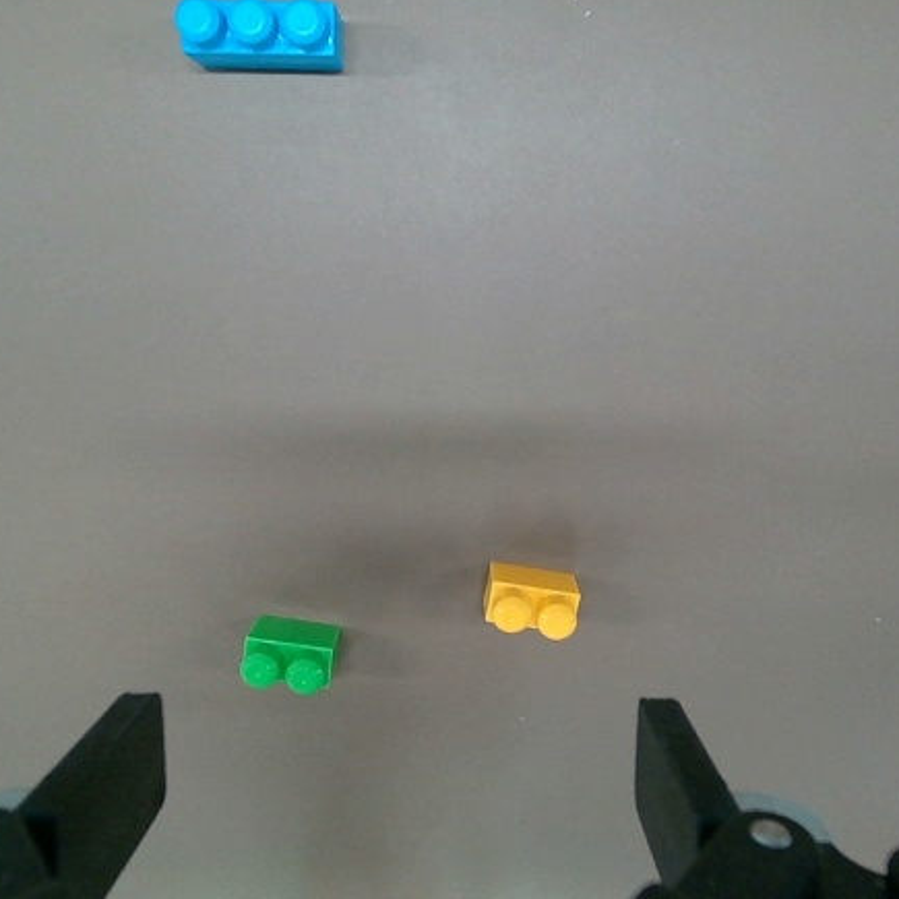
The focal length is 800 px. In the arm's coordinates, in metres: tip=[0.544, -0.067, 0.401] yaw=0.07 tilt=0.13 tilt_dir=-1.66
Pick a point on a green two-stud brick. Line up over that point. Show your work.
Green two-stud brick: pixel (286, 649)
Spot straight below the gripper: (451, 376)
Error right in the image ≈ -0.118 m
Error up in the image ≈ -0.184 m
Image right, in the arm's axes = (cos(yaw), sin(yaw)) = (cos(0.07), sin(0.07)) = (0.998, 0.070)
Image up, in the arm's axes = (-sin(yaw), cos(yaw)) = (-0.070, 0.998)
Move = error right · image right + error up · image up = -0.118 · (0.998, 0.070) + (-0.184) · (-0.070, 0.998) = (-0.105, -0.192) m
Target = tip + move = (0.544, -0.067) + (-0.105, -0.192) = (0.439, -0.259) m
Length of the move = √((-0.105)² + (-0.192)²) = 0.219 m
Lined up before the move (within 0.02 m)? 0.219 ≥ 0.02, so no
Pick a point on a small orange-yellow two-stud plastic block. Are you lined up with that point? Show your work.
Small orange-yellow two-stud plastic block: pixel (523, 598)
Spot straight below the gripper: (451, 376)
Error right in the image ≈ 0.049 m
Error up in the image ≈ -0.149 m
Image right, in the arm's axes = (cos(yaw), sin(yaw)) = (cos(0.07), sin(0.07)) = (0.998, 0.070)
Image up, in the arm's axes = (-sin(yaw), cos(yaw)) = (-0.070, 0.998)
Move = error right · image right + error up · image up = 0.049 · (0.998, 0.070) + (-0.149) · (-0.070, 0.998) = (0.059, -0.145) m
Target = tip + move = (0.544, -0.067) + (0.059, -0.145) = (0.603, -0.212) m
Length of the move = √(0.059² + (-0.145)²) = 0.157 m
Lined up (within 0.02 m)? 0.157 ≥ 0.02, so no
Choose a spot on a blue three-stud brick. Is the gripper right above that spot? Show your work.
Blue three-stud brick: pixel (244, 32)
Spot straight below the gripper: (451, 376)
Error right in the image ≈ -0.118 m
Error up in the image ≈ 0.218 m
Image right, in the arm's axes = (cos(yaw), sin(yaw)) = (cos(0.07), sin(0.07)) = (0.998, 0.070)
Image up, in the arm's axes = (-sin(yaw), cos(yaw)) = (-0.070, 0.998)
Move = error right · image right + error up · image up = -0.118 · (0.998, 0.070) + 0.218 · (-0.070, 0.998) = (-0.133, 0.209) m
Target = tip + move = (0.544, -0.067) + (-0.133, 0.209) = (0.411, 0.142) m
Length of the move = √((-0.133)² + 0.209²) = 0.248 m
Lined up (within 0.02 m)? 0.248 ≥ 0.02, so no
